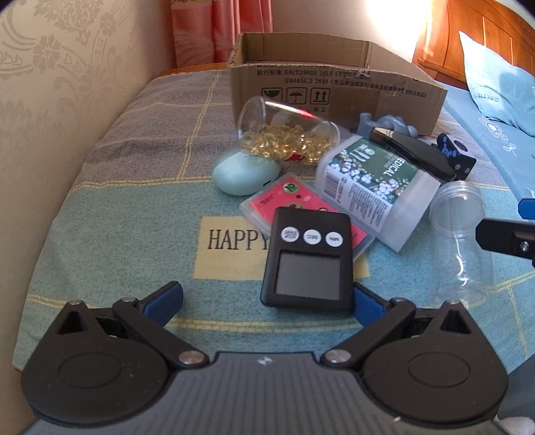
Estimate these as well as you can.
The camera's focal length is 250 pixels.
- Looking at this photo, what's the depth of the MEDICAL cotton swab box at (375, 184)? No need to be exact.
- 15 centimeters.
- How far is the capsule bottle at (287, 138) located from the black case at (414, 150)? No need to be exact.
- 11 centimeters.
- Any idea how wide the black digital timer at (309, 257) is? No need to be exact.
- 5 centimeters.
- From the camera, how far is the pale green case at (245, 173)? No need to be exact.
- 19 centimeters.
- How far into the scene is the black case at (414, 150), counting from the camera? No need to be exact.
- 17 centimeters.
